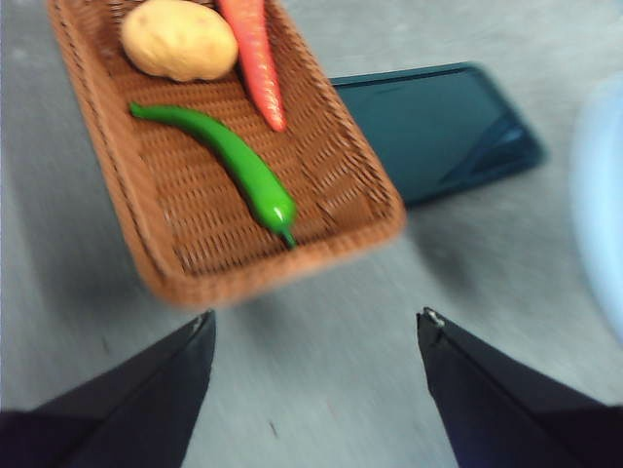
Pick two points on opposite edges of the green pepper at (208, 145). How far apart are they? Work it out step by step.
Real span ≈ 14.7 cm
Endpoints: (162, 105), (294, 218)
Span in the image = √((294 - 162)² + (218 - 105)²) = 174 px
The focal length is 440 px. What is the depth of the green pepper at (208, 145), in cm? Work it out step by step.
Depth = focal length · real span / span in the image = 440 · 14.7 / 174 = 37.2 cm
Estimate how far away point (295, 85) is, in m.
0.408
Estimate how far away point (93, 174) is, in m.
0.348
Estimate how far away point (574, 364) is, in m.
0.391
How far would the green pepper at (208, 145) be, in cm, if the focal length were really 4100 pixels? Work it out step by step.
Depth = focal length · real span / span in the image = 4100 · 14.7 / 174 = 346.4 cm
